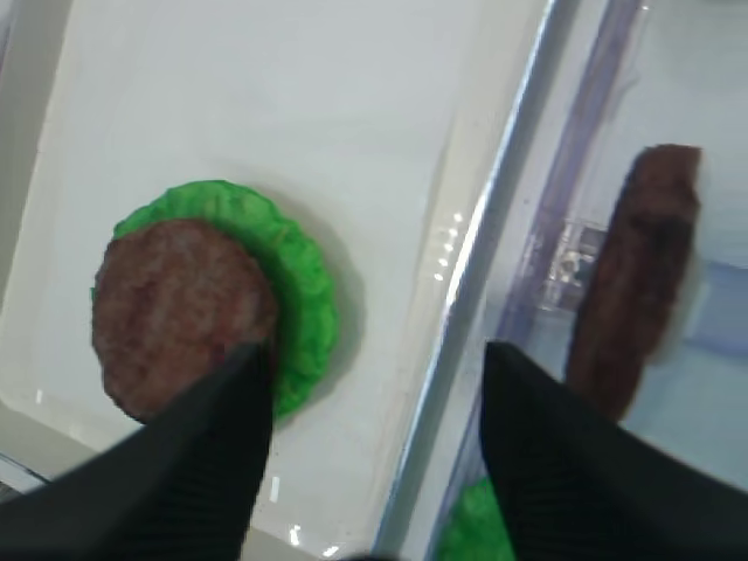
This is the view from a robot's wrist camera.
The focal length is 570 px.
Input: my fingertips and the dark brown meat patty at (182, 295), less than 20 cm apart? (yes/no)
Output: yes
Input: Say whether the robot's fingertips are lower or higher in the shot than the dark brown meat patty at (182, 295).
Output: lower
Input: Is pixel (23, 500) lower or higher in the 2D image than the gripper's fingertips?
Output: lower
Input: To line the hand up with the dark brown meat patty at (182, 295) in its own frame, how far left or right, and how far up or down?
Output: left by 7.6 cm, down by 2.8 cm
